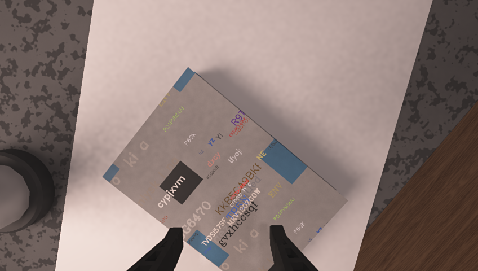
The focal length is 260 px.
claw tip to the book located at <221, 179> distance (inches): 3.8
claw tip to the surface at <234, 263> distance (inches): 4.9
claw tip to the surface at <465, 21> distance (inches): 12.5
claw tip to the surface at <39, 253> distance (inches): 10.9
